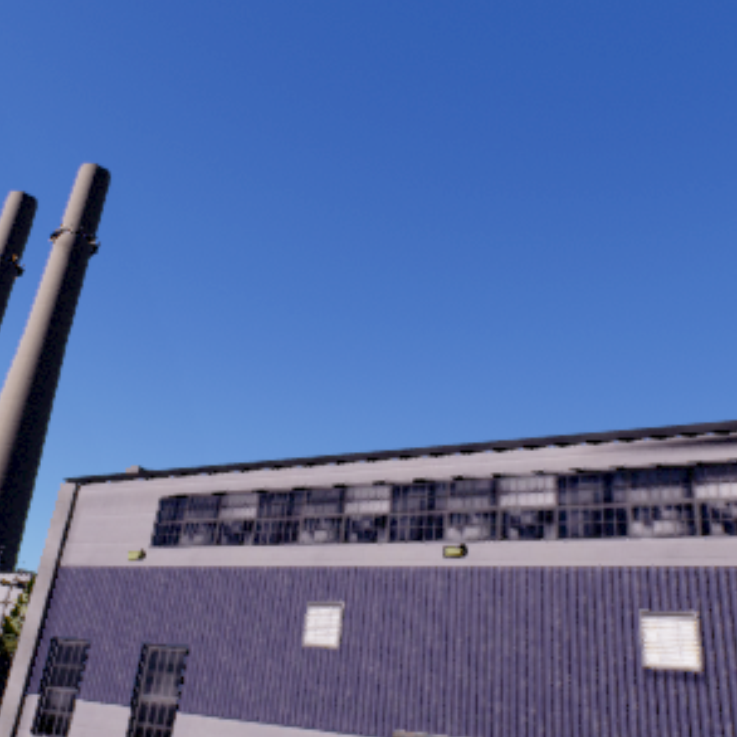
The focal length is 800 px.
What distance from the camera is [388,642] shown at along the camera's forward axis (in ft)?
58.0

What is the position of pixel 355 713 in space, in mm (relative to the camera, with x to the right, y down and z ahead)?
(-366, 7311, 17359)

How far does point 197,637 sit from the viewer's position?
20055 millimetres

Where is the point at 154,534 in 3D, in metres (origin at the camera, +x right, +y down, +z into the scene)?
(-6.08, 4.69, 22.25)

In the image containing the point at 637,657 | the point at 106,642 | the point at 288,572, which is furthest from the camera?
the point at 106,642

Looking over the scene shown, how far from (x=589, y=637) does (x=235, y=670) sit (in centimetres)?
831

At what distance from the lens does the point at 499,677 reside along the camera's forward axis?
16.3m

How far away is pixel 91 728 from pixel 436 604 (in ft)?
32.6

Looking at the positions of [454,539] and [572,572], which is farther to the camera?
[454,539]

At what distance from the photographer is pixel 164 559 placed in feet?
70.9

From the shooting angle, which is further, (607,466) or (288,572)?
(288,572)

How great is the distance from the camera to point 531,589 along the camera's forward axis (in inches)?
659

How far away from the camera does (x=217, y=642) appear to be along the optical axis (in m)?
19.7

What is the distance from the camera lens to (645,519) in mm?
16459

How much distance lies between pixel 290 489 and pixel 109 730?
7.56 m

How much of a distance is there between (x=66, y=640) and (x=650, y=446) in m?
16.3

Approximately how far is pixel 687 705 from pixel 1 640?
6498 centimetres

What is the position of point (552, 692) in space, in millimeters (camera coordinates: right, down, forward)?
(3352, 6118, 15772)

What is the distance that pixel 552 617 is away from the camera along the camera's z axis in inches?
643

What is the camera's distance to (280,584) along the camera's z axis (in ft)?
64.2

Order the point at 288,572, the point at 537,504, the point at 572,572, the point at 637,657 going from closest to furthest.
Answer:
the point at 637,657 → the point at 572,572 → the point at 537,504 → the point at 288,572

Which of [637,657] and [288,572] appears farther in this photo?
[288,572]

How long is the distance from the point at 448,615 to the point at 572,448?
172 inches
